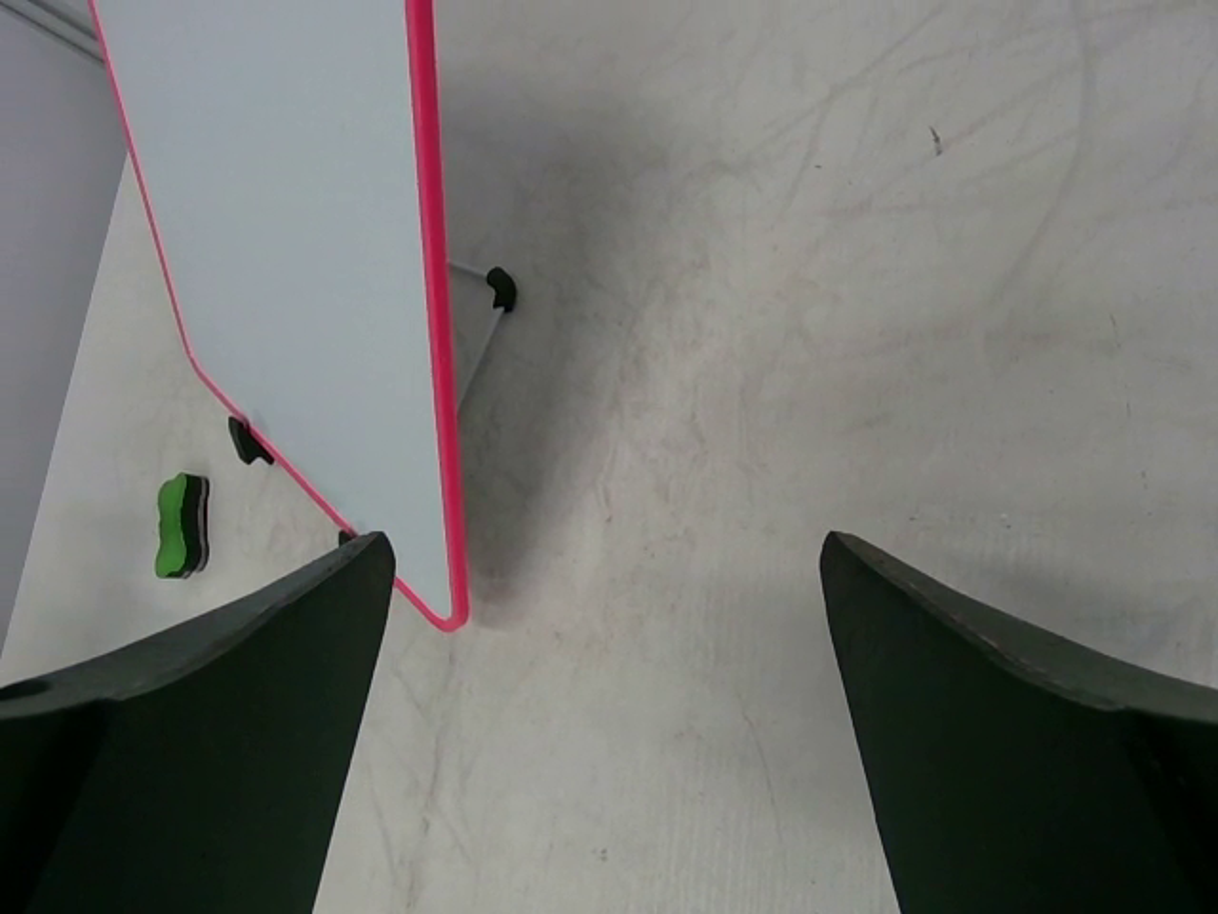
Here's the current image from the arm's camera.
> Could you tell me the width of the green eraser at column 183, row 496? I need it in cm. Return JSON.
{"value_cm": 3.3}
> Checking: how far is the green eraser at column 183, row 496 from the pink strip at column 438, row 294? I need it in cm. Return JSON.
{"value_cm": 38.5}
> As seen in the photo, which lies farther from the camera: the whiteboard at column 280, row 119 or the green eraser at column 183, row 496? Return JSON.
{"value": "green eraser"}
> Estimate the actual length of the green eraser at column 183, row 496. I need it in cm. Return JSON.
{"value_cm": 7.5}
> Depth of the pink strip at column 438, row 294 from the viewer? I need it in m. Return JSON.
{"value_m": 0.238}
